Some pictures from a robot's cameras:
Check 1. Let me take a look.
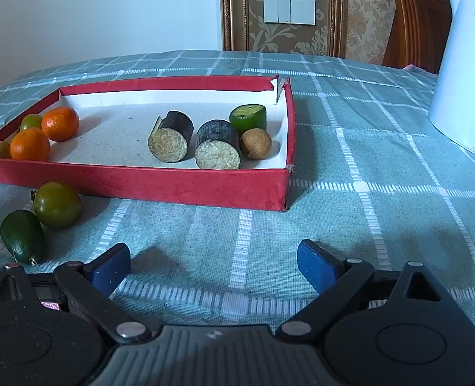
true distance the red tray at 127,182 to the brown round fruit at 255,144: 10.3 centimetres
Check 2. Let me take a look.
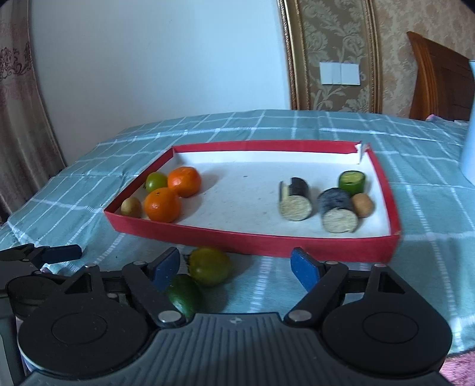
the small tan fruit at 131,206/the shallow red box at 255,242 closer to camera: The shallow red box
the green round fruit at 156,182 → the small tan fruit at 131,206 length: 5.3 centimetres
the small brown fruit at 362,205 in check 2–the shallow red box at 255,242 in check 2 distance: 11.7 centimetres
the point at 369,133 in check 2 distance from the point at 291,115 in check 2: 22.0 centimetres
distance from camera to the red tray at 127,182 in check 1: 18.3 centimetres
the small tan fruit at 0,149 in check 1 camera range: 21.5 centimetres
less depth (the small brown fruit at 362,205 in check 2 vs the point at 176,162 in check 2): The small brown fruit at 362,205 in check 2
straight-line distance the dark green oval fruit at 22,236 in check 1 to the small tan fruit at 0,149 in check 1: 15.8 centimetres
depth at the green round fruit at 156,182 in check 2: 29.1 centimetres
